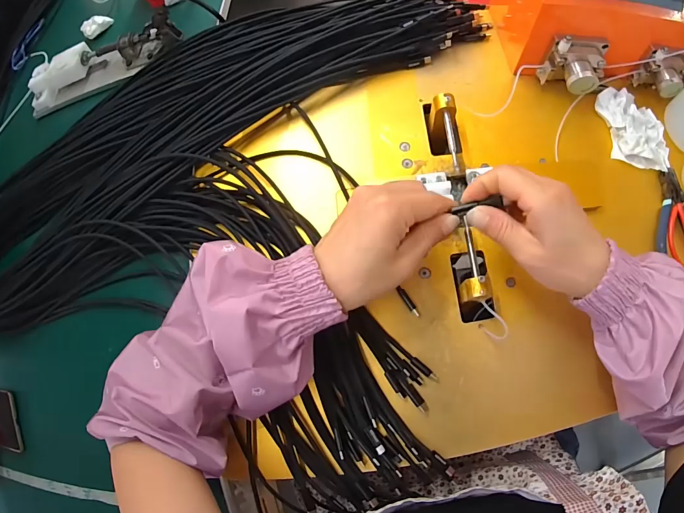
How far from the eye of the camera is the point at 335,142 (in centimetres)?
36.9

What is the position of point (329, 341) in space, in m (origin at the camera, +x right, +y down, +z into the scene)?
(-0.011, 0.066, 0.311)

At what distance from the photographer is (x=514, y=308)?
0.315m

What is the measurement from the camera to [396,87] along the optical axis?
0.376m

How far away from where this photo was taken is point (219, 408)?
28.0cm

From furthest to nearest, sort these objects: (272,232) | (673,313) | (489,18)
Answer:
(489,18) → (272,232) → (673,313)

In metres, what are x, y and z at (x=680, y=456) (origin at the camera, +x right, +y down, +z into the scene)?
(0.257, 0.173, 0.204)

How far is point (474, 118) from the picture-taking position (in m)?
0.355

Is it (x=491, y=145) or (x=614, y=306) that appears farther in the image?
(x=491, y=145)

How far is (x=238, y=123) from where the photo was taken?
1.197 ft

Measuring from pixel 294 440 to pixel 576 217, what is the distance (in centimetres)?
27.3

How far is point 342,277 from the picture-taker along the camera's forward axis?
0.817ft

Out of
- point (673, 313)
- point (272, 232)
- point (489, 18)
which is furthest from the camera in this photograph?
point (489, 18)

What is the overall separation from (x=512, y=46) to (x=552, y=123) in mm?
112

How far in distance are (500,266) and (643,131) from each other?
231mm

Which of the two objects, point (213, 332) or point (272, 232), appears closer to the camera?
point (213, 332)

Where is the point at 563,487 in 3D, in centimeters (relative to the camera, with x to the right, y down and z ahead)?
(16.2, 19.1, 24.4)

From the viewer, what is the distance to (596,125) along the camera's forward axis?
0.339m

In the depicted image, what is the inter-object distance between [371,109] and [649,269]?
289mm

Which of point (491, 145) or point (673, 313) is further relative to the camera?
point (491, 145)

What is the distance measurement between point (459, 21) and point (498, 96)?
3.74 inches

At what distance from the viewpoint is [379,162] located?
358 mm

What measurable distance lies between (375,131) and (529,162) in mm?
152
